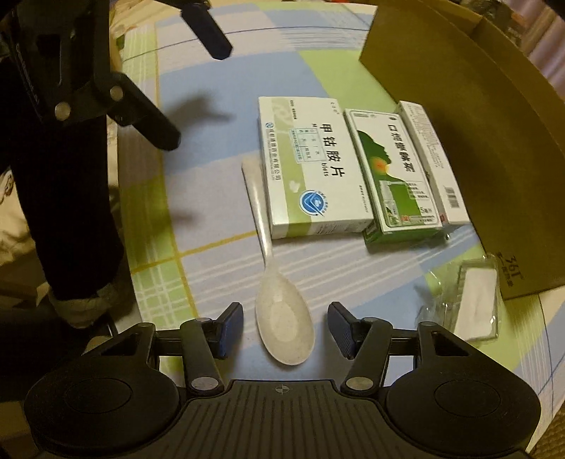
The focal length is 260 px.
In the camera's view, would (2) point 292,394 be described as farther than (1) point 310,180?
No

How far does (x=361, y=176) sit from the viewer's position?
0.187 meters

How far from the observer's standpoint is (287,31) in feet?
0.976

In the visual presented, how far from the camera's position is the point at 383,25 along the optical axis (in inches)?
8.34

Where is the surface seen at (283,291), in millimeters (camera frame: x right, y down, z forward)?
(0, 36, 177)

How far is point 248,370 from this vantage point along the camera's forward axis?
167mm

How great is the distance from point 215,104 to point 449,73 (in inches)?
9.30

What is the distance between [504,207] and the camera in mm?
178

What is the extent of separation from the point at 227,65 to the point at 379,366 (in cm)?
32.3

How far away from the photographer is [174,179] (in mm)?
204

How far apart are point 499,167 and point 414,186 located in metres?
0.099

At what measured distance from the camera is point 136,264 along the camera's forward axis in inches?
7.14

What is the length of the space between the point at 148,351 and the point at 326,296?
0.142 meters

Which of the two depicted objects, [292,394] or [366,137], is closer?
[292,394]

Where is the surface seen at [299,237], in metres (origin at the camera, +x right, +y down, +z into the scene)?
(0.013, -0.001, 0.198)

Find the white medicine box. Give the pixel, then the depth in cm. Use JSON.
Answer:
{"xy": [311, 166], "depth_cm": 18.7}

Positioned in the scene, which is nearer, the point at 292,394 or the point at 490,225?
the point at 292,394

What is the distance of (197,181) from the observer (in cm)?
20.5
